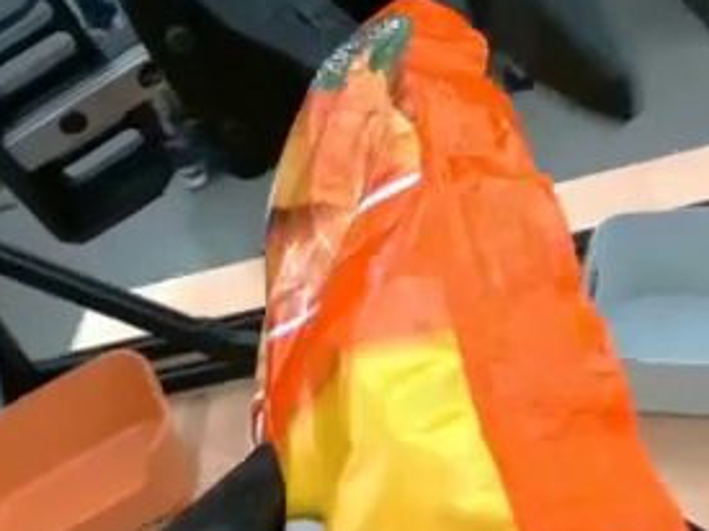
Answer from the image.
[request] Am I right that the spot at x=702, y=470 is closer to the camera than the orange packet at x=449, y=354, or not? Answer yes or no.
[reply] no
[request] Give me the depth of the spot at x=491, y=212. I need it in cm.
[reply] roughly 9.0cm
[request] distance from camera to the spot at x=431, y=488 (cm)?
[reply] roughly 7.1cm
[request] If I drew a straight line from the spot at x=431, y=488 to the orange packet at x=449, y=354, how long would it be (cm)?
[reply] roughly 1.3cm
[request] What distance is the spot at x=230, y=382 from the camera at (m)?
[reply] roughly 0.751m
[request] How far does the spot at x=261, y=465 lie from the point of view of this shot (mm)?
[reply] roughly 93mm
